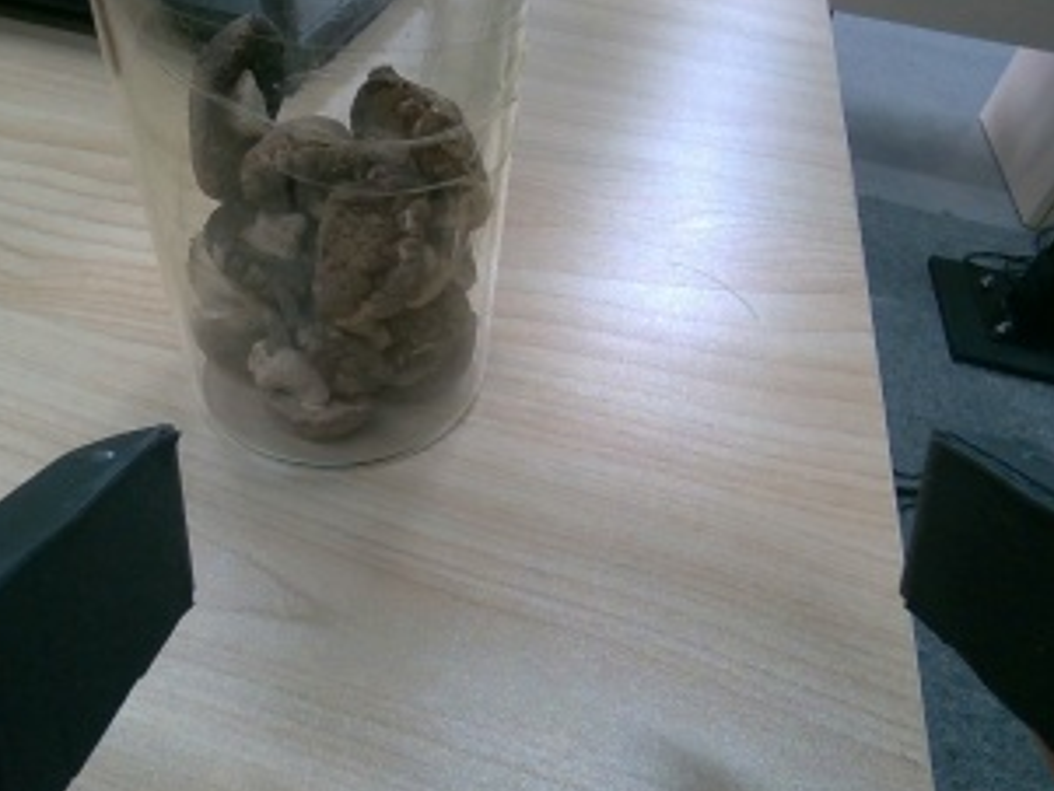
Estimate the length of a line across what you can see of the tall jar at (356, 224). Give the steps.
True span ≈ 5.9 cm
Edge pixels: (152, 224), (498, 224)
Span in pixels = 498 − 152 = 346 px
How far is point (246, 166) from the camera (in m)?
0.111
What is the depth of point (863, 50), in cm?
211.1
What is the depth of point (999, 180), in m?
1.670
